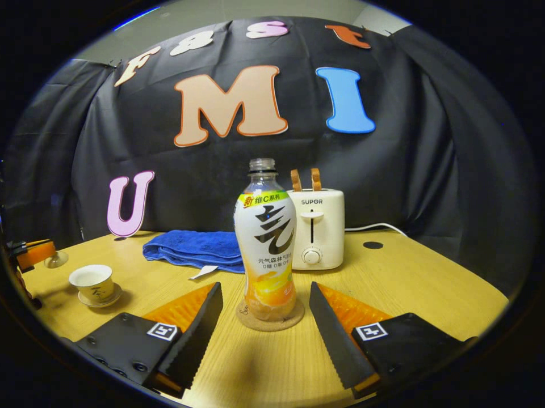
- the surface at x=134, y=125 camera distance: 52.1 centimeters
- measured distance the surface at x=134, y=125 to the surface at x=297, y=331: 87.6 centimeters
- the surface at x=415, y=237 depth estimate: 50.0 centimeters
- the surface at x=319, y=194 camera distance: 30.0 centimeters
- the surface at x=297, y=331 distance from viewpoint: 16.2 centimeters
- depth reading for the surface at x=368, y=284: 24.5 centimeters
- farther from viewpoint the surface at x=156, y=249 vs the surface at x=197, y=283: The surface at x=156, y=249
